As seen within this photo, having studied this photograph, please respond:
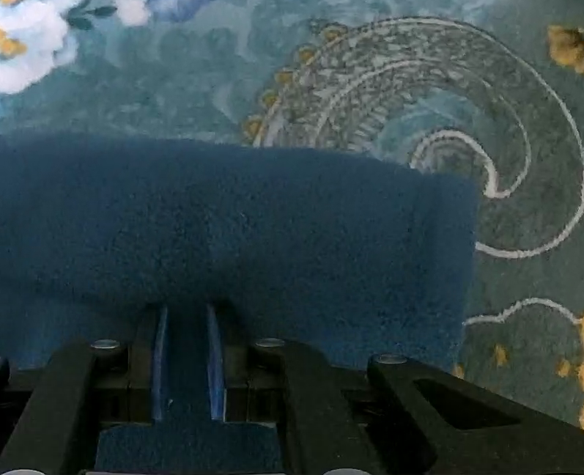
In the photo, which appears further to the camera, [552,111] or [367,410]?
[552,111]

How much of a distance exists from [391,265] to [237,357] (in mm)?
43

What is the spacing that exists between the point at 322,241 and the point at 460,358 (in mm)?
104

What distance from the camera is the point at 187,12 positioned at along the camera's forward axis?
0.259 metres

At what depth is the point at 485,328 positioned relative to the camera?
204mm

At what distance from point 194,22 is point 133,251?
0.533 feet

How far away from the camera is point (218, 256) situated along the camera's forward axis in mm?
135

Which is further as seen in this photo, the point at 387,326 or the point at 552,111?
the point at 552,111

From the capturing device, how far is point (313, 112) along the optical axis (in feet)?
0.775

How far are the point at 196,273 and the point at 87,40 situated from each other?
7.51 inches

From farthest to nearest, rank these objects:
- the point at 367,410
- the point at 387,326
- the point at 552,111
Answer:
the point at 552,111, the point at 387,326, the point at 367,410

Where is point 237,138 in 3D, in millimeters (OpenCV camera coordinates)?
(-24, -43, 237)

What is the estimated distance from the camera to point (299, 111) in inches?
9.34

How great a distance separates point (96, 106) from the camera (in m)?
0.253

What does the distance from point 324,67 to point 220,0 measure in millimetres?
68

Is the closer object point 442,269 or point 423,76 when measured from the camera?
point 442,269

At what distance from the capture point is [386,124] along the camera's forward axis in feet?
0.754

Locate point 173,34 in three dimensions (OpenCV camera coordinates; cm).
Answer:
(-5.7, -10.1, 25.7)

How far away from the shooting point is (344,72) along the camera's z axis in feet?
0.784

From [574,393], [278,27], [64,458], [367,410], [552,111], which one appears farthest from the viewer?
[278,27]

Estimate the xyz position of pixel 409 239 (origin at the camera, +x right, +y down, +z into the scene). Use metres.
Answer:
(0.028, 0.001, 0.127)

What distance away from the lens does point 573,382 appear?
194 millimetres
